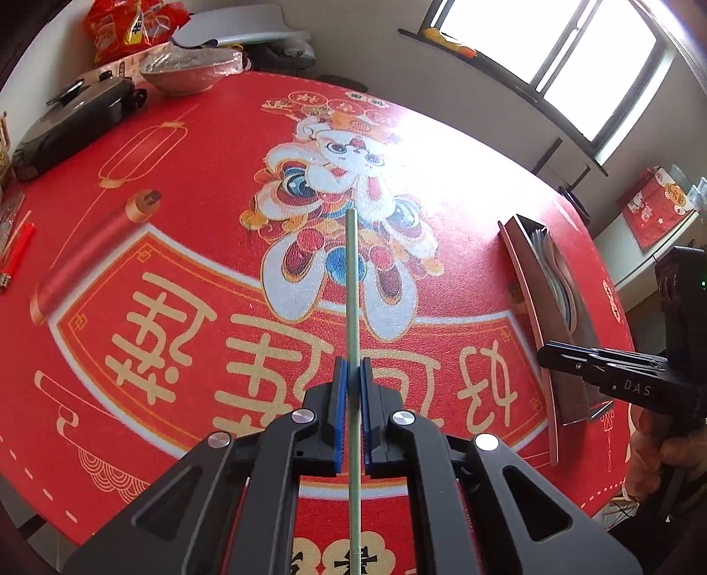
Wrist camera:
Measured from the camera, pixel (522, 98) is 89.2 cm away.
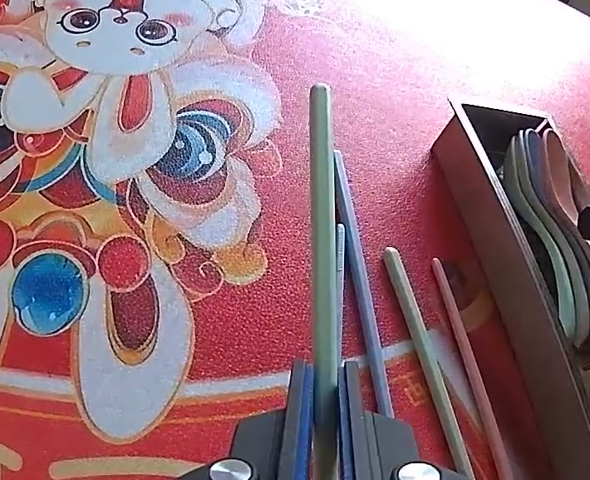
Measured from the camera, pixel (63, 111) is 25.4 cm away.
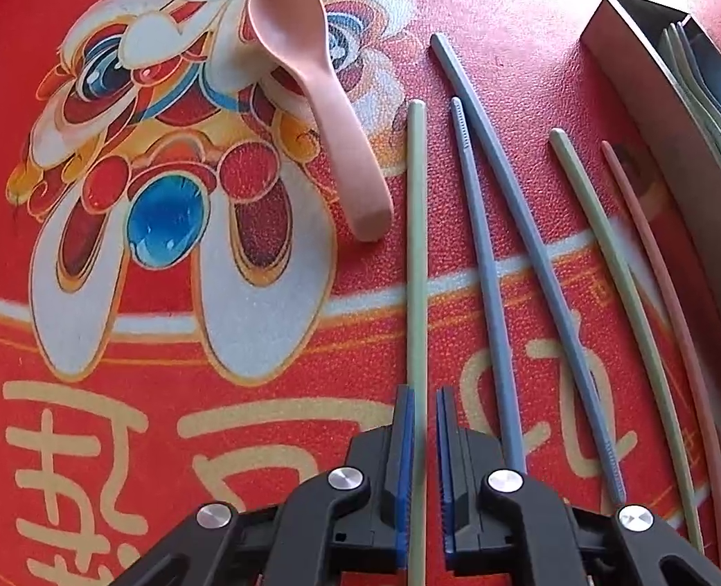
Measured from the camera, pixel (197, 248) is 14.6 cm away.
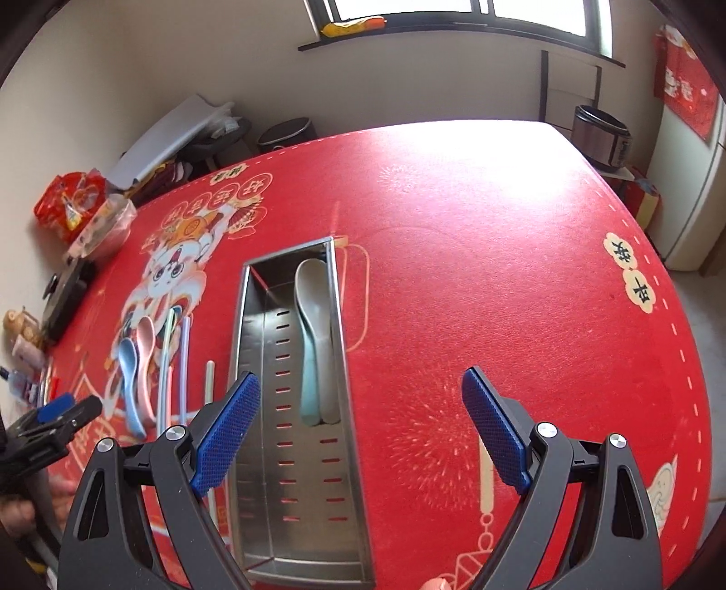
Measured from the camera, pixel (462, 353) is 21.1 cm away.
